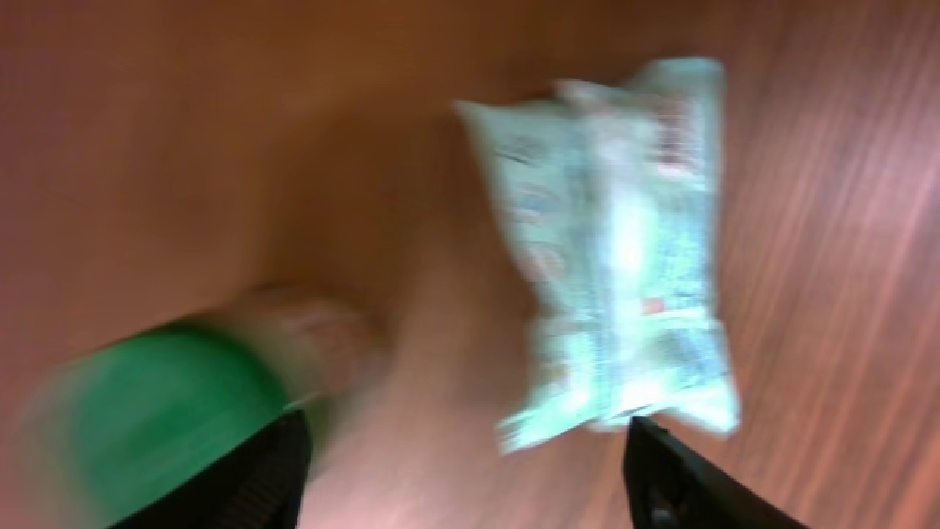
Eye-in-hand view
fingertip-to-crinkled packet seen at [651, 122] lateral offset:
right: 60 mm
up/down move to align with the crinkled packet seen at [651, 122] (tool frame):
up: 49 mm
forward fingertip travel left to the crinkled packet seen at [651, 122]:
87 mm
